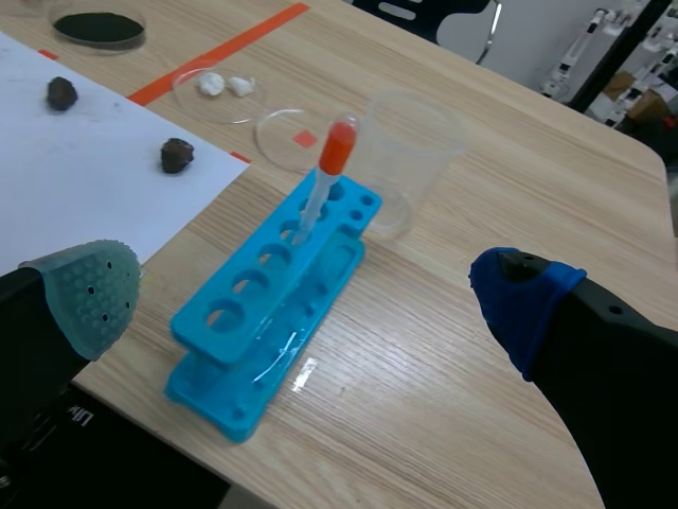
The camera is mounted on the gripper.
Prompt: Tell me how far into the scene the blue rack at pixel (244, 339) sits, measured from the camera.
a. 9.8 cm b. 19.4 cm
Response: b

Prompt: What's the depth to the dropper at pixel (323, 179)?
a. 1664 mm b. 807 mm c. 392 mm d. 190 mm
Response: d

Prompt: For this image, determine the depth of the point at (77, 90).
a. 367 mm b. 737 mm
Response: a

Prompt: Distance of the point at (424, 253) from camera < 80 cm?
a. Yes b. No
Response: a

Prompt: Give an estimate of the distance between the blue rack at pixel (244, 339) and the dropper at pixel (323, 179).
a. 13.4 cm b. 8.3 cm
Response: b

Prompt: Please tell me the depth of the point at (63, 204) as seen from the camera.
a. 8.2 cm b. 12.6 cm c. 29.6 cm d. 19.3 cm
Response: c

